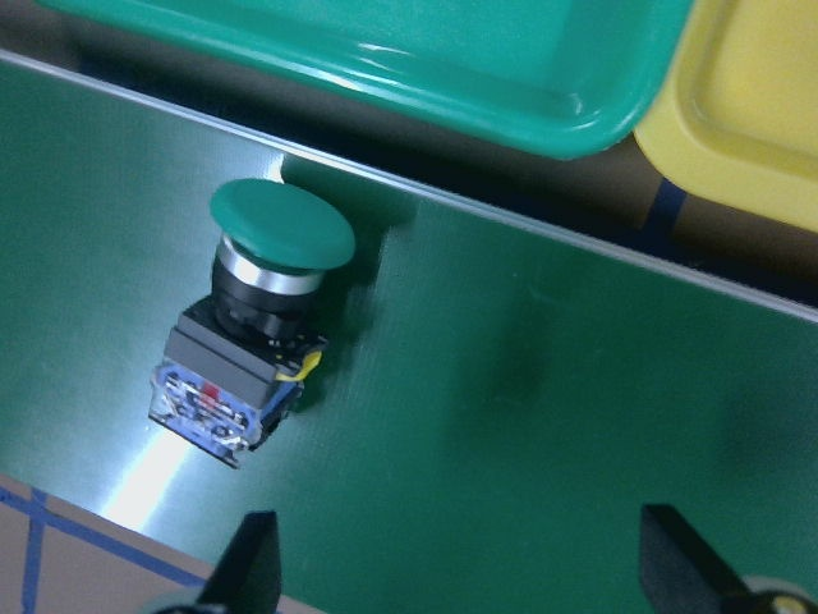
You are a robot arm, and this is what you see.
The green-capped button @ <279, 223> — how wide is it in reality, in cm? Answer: 3.8 centimetres.
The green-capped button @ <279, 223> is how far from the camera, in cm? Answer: 15.2 centimetres.
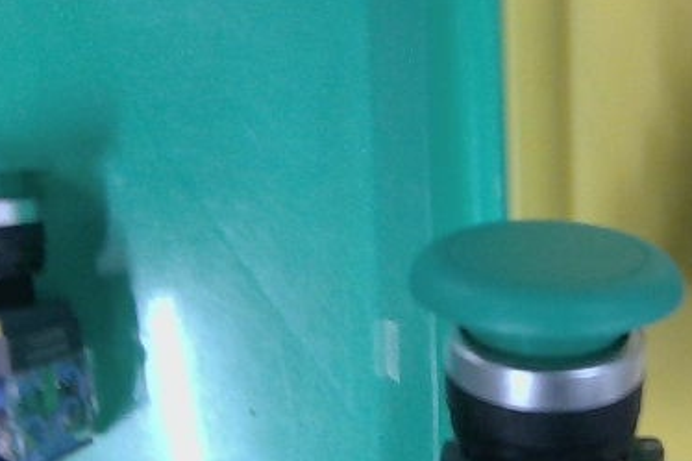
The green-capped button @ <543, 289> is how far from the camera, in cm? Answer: 11.6 centimetres.
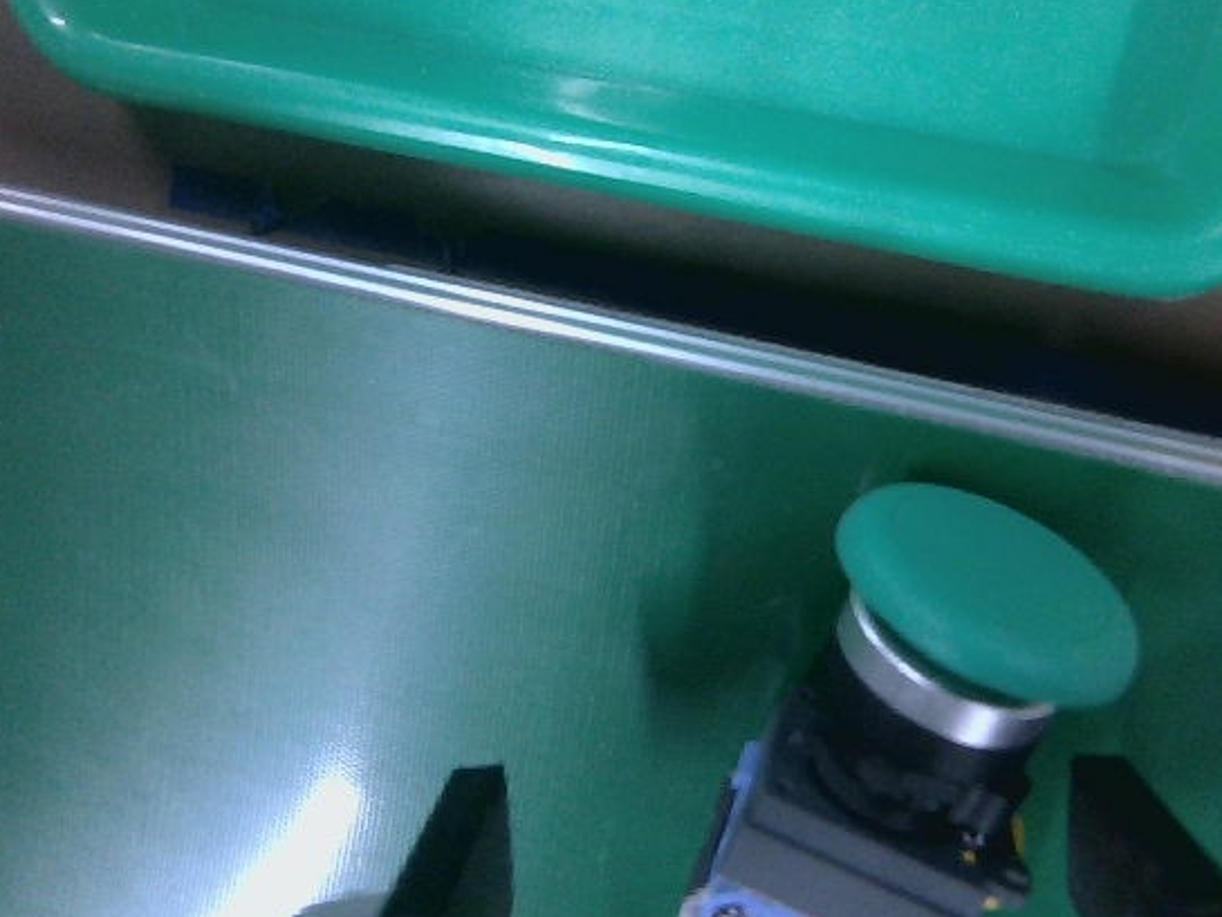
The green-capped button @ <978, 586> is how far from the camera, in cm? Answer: 13.2 centimetres.
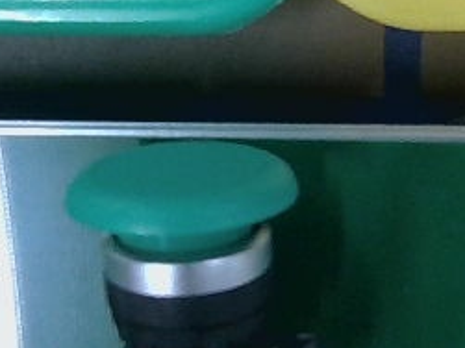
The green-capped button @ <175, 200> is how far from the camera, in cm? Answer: 13.9 centimetres.
